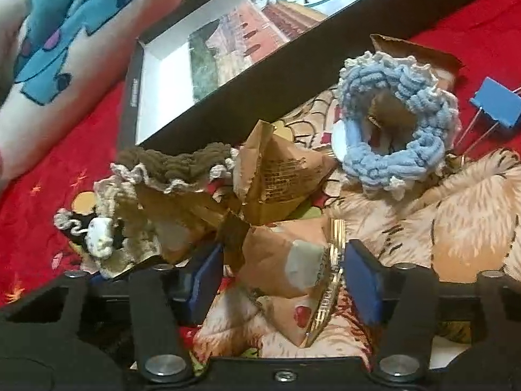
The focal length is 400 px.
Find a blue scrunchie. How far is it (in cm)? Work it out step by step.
Location: (399, 164)
Edge pixels: (377, 190), (406, 57)
Size in the image = √((406 − 377)² + (190 − 57)²) = 136 px
Physical size ≈ 5.7 cm
Depth = focal length × physical size / size in the image = 400 × 5.7 / 136 = 16.8 cm
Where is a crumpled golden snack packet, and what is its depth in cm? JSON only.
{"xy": [281, 265], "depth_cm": 13.2}
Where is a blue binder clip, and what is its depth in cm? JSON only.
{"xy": [503, 105], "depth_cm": 15.4}
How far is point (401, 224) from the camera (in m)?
0.157
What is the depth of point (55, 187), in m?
0.355
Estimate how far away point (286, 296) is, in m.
0.134
